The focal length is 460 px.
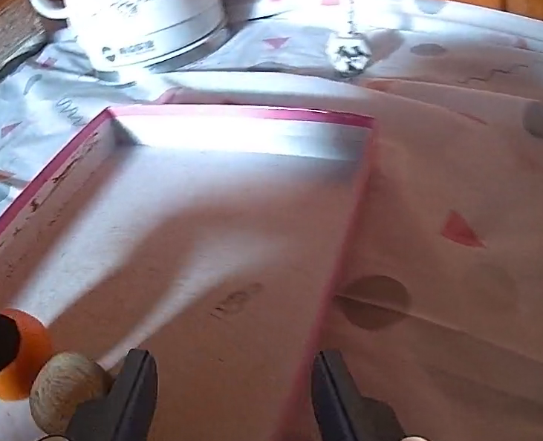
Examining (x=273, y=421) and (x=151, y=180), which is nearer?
(x=273, y=421)

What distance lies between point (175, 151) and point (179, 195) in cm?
4.7

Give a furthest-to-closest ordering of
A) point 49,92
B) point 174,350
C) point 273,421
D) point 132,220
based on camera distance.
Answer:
point 49,92 → point 132,220 → point 174,350 → point 273,421

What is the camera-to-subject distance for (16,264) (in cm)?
24.4

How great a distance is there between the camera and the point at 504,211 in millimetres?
229

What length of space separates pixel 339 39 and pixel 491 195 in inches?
7.06

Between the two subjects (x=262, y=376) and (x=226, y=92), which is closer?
(x=262, y=376)

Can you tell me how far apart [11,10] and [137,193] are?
44.7 cm

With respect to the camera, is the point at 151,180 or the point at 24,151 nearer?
the point at 151,180

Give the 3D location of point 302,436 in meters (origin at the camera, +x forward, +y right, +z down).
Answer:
(0.159, 0.013, 0.081)

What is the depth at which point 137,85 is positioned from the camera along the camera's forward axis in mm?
401

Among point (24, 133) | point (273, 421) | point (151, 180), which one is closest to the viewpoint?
point (273, 421)

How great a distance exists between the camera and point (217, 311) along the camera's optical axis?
203mm

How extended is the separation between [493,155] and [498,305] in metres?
0.107

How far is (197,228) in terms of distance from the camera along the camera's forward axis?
24.3 centimetres

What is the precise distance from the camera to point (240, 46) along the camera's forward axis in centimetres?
41.3

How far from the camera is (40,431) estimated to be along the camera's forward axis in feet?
0.543

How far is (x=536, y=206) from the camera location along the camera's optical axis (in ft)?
0.747

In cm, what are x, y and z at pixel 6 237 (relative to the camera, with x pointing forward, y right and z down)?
(23.6, -15.5, 0.9)

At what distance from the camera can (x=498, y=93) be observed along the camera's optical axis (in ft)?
0.927

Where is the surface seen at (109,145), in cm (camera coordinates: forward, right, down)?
(31.2, -11.5, -5.5)

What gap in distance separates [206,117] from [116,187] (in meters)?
0.073

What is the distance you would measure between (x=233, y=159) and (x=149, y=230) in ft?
0.231
